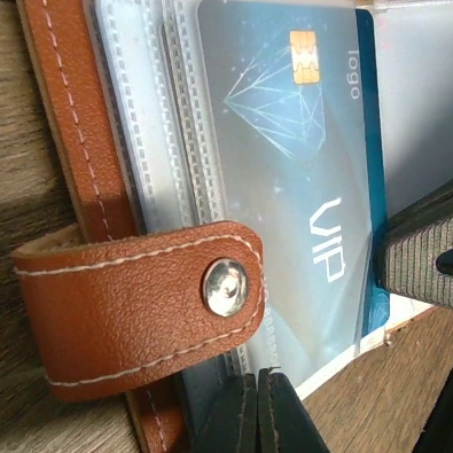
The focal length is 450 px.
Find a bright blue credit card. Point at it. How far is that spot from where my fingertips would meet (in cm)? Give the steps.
Where the fingertips would meet: at (257, 401), depth ~ 9.5 cm
Bright blue credit card: at (281, 62), depth ~ 9.4 cm
Ahead = object depth - fingertip depth = 9.4 - 9.5 = -0.1 cm
Right of the fingertips ~ 0.5 cm
Down from the fingertips ~ -7.2 cm
Straight-line distance = sqrt(ahead**2 + right**2 + down**2) = sqrt((-0.1)**2 + 0.5**2 + (-7.2)**2) = 7.2 cm
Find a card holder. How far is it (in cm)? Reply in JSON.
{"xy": [68, 268], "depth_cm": 5.9}
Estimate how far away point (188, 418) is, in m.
0.09
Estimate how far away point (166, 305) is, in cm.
6.7
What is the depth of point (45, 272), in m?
0.06
